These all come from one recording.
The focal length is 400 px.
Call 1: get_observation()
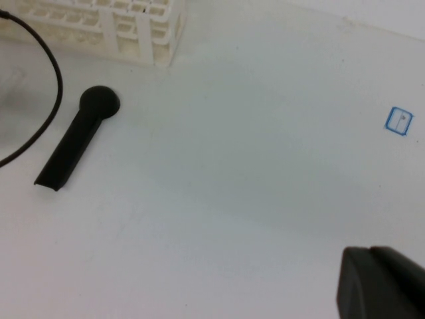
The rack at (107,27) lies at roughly 18.0 in from the camera.
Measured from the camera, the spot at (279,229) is 15.9 in away.
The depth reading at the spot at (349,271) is 4.2 in.
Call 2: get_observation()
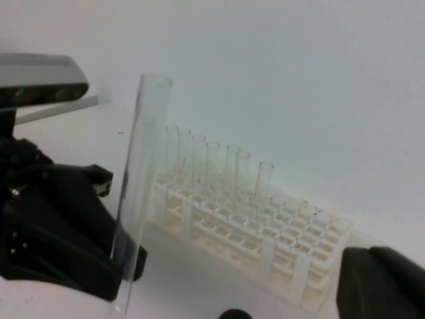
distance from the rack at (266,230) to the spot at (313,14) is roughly 11.7 in
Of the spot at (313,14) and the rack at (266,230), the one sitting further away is the spot at (313,14).
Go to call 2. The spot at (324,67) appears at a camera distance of 21.8 in.
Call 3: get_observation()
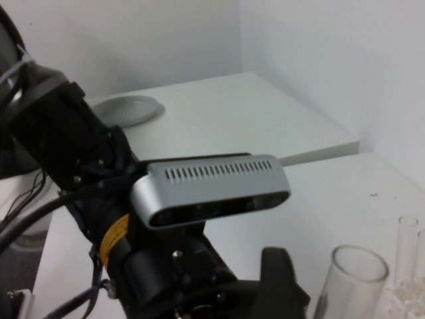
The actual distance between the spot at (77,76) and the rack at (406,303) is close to 51.3 in.
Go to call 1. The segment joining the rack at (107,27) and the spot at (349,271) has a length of 16.6 in.
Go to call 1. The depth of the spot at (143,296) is 14.1 in.
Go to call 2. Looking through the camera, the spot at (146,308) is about 17.4 in away.
